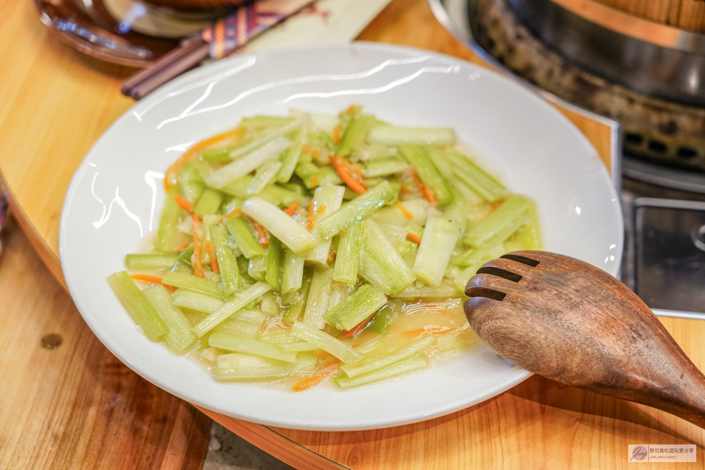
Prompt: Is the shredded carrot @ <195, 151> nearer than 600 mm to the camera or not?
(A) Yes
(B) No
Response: (A)

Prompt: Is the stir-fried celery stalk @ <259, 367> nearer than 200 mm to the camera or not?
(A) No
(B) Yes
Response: (A)

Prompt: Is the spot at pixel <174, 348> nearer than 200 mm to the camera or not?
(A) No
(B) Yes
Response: (A)

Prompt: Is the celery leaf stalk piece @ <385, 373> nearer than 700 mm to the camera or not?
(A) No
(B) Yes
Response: (B)

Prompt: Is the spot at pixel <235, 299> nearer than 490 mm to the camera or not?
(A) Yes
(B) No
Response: (A)

